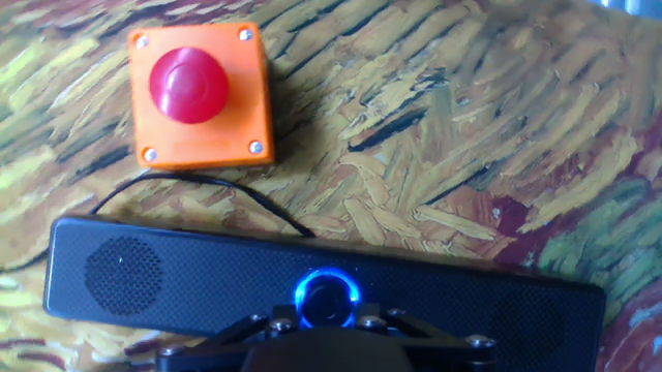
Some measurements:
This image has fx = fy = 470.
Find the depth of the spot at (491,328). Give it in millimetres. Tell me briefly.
The camera is separated from the spot at (491,328) by 268 millimetres.
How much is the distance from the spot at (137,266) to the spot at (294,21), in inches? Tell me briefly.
The straight-line distance between the spot at (137,266) and the spot at (294,21) is 7.5 inches.
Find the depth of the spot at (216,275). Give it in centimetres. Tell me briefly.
The spot at (216,275) is at a depth of 26.7 centimetres.
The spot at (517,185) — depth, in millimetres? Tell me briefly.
The camera is separated from the spot at (517,185) by 329 millimetres.
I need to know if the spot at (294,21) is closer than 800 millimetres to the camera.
Yes
